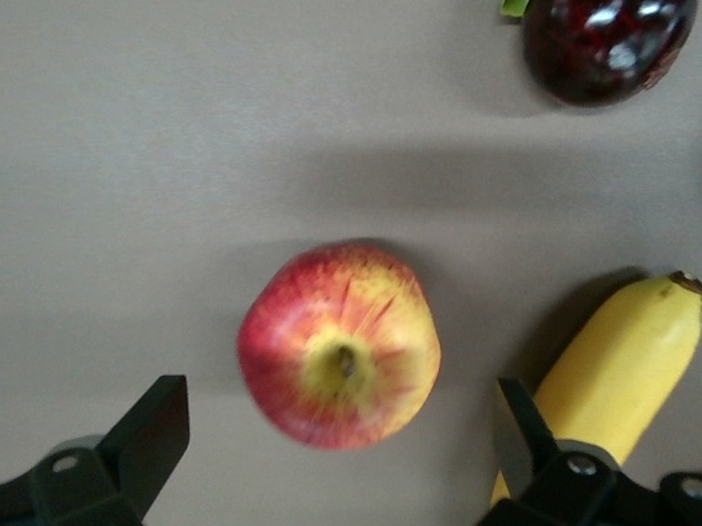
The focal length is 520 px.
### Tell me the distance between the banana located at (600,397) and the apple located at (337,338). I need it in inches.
4.3 inches.

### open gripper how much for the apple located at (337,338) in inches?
2.7 inches.

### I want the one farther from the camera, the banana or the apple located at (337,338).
The banana.

